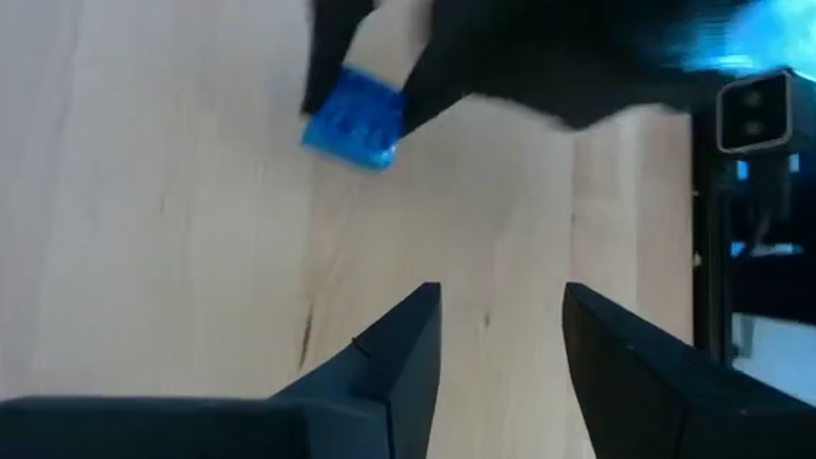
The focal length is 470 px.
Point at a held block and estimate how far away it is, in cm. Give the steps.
Position in the image: (356, 115)
Endpoints: (342, 159), (375, 78)
Size in the image = sqrt((375 - 342)^2 + (159 - 78)^2) = 87 px
Actual size: about 3.5 cm
Distance from the camera = focal length * actual size / size in the image = 470 * 3.5 / 87 = 18.9 cm
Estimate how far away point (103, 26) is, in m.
0.190
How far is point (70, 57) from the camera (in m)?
0.185
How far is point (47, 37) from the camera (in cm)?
18.3
